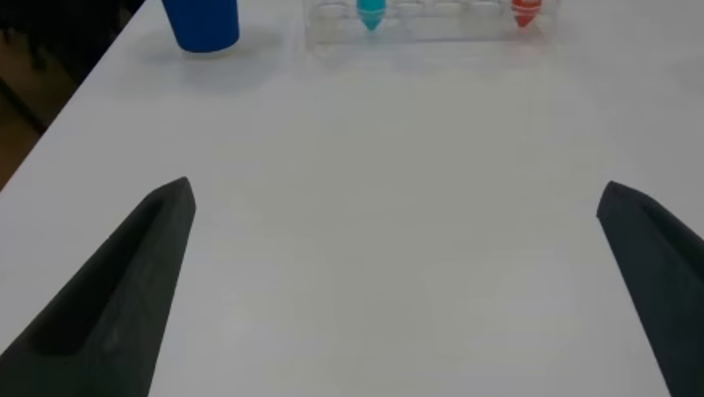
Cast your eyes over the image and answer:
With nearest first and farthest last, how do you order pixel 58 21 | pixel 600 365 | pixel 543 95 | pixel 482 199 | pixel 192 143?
pixel 600 365 < pixel 482 199 < pixel 192 143 < pixel 543 95 < pixel 58 21

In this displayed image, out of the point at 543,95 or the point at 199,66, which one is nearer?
the point at 543,95

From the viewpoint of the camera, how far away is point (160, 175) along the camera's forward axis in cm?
36.0

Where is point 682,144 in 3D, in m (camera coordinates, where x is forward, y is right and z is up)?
(0.373, 0.240, 0.039)

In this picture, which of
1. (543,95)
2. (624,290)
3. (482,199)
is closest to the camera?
(624,290)

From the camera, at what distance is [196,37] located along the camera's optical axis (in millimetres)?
473

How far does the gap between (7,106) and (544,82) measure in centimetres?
198.5

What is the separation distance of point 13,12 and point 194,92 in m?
1.164

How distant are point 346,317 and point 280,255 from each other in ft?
0.195

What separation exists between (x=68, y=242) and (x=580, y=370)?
29.6 centimetres

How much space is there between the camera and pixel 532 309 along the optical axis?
0.878 ft

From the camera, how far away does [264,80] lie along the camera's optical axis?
45.6cm

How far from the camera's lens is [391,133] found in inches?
15.42

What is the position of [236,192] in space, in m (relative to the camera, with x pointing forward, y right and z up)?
(0.346, -0.077, 0.004)

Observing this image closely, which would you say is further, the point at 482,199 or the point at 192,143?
the point at 192,143

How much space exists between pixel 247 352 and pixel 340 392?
51mm

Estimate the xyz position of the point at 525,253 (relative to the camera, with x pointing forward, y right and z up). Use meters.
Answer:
(0.297, 0.100, -0.032)

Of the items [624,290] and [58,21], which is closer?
[624,290]

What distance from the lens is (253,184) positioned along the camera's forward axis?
35.1 centimetres

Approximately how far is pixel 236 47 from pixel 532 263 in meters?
0.354

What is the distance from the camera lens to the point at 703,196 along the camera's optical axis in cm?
33.0

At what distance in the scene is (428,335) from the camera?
10.17 inches

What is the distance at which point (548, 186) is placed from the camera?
0.341m
